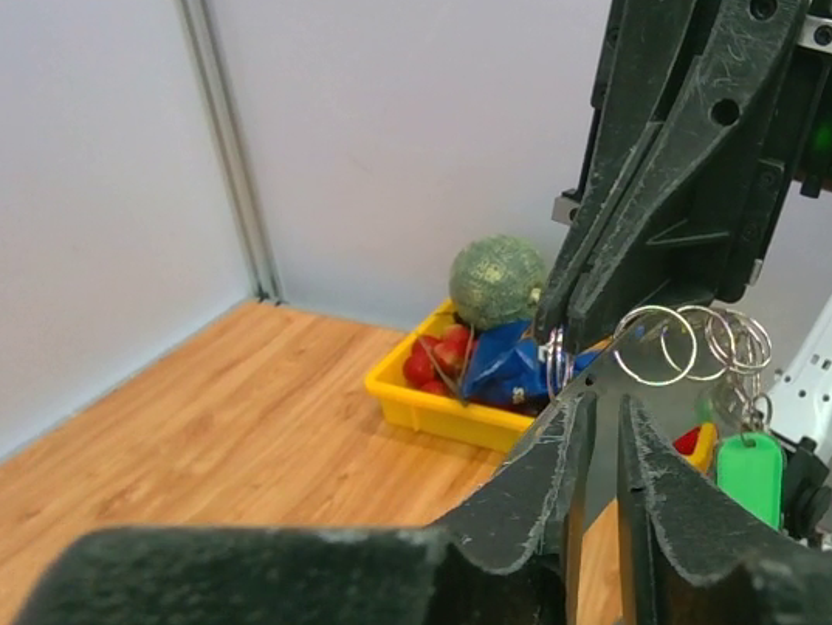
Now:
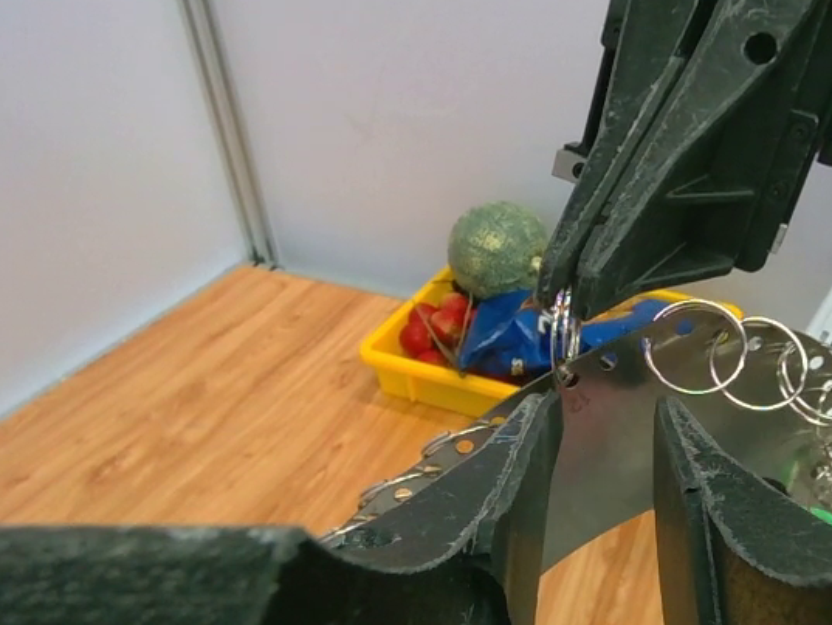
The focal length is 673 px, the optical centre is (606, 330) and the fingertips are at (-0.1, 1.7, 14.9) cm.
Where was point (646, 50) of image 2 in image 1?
[626, 118]
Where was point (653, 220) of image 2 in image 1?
[634, 266]
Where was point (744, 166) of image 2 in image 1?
[718, 211]
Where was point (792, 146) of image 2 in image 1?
[762, 191]
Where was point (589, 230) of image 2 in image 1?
[577, 277]
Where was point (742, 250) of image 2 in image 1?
[721, 284]
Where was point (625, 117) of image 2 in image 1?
[607, 177]
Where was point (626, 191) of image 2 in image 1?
[608, 243]
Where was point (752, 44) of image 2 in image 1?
[718, 109]
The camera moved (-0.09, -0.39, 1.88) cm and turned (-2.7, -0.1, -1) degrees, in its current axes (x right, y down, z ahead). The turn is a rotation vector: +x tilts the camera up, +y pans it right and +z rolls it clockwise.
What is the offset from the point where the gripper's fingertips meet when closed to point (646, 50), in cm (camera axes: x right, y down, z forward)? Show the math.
Match in image 1: (626, 118)
Lens distortion: too large to triangulate
Depth ~ 16.8 cm
Right of the camera = (x - centre x) * depth / focal length = (646 - 606) * 16.8 / 673 = 1.0 cm
Down from the camera = (y - centre y) * depth / focal length = (50 - 330) * 16.8 / 673 = -7.0 cm
Offset = (right, down, depth) - fingertips = (1.0, -7.0, 16.8) - (-0.1, 1.7, 14.9) = (1.1, -8.7, 1.9) cm
Would the fingertips close on that exact spot? no
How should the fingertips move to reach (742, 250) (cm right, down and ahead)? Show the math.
Match in image 1: (721, 284)
Lens distortion: small, but there's too little parallax to triangulate reliably
Depth ~ 20.5 cm
Right of the camera = (x - centre x) * depth / focal length = (742 - 606) * 20.5 / 673 = 4.1 cm
Down from the camera = (y - centre y) * depth / focal length = (250 - 330) * 20.5 / 673 = -2.4 cm
Offset = (right, down, depth) - fingertips = (4.1, -2.4, 20.5) - (-0.1, 1.7, 14.9) = (4.2, -4.1, 5.6) cm
Would the fingertips close on that exact spot? no
